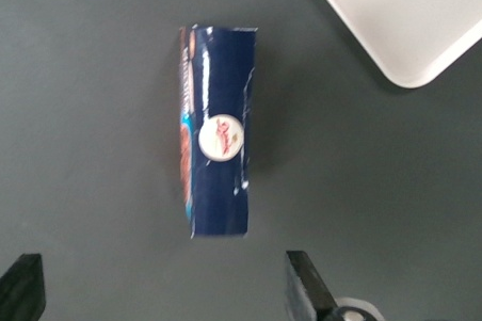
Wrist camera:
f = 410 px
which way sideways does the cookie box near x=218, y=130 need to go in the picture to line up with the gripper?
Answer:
left
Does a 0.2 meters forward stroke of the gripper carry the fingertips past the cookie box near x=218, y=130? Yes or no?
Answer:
yes
